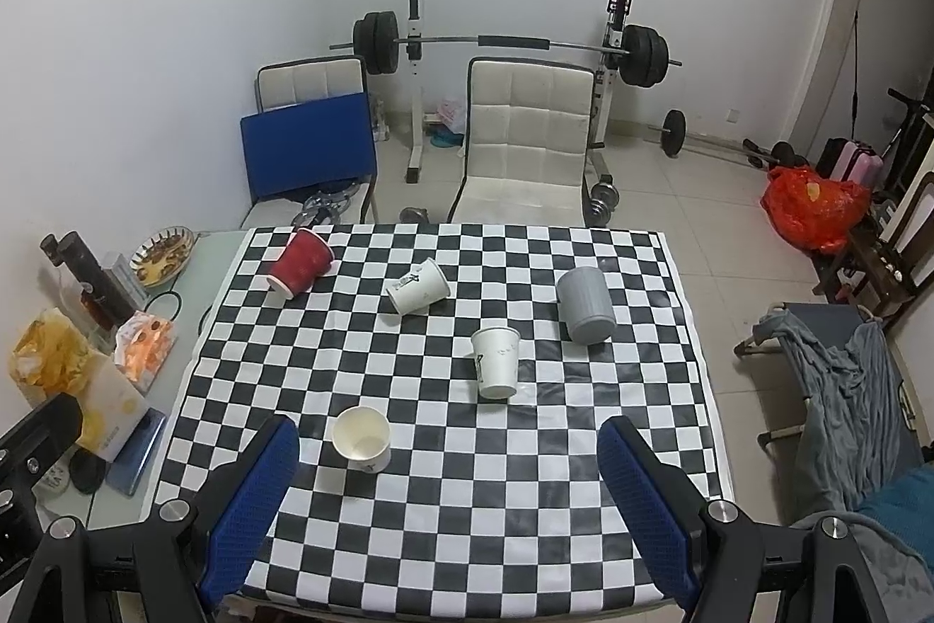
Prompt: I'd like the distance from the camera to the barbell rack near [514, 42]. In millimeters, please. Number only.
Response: 1764

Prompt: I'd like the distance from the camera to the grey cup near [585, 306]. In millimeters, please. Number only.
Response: 645

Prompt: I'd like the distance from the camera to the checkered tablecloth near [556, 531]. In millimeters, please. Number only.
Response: 502

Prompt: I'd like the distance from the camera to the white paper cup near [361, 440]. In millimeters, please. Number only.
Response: 517

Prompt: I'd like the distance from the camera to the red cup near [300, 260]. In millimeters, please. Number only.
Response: 730

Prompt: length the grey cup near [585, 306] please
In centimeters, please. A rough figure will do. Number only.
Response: 12

